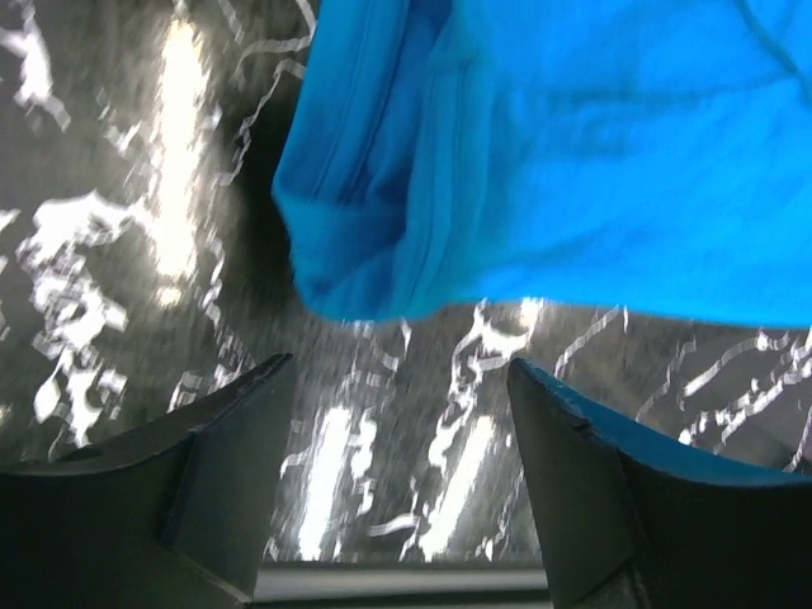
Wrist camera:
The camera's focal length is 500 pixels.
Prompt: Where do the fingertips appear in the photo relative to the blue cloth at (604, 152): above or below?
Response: The fingertips appear below the blue cloth at (604, 152) in the photo.

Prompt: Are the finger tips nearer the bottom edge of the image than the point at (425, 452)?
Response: No.

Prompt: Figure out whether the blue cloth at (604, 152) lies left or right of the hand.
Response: Right, no doubt.

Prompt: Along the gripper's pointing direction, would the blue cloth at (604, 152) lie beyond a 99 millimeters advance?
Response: No.

